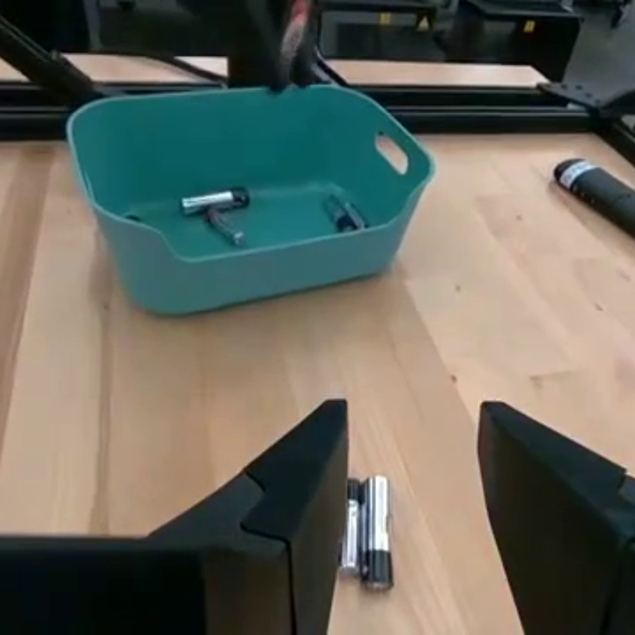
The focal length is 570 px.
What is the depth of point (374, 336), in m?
0.35
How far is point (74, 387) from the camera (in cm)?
30.0
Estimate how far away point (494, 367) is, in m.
0.35
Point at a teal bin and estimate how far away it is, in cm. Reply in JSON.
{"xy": [166, 149], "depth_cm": 40.6}
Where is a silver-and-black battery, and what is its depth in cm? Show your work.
Position in the image: (378, 487)
Opposite edges: (377, 477), (377, 590)
Apparent span = 590 − 477 = 113 px
True span ≈ 4.9 cm
Distance from the camera = focal length × true span ÷ apparent span = 570 × 4.9 ÷ 113 = 24.7 cm
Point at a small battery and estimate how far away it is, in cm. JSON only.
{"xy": [231, 200], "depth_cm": 42.4}
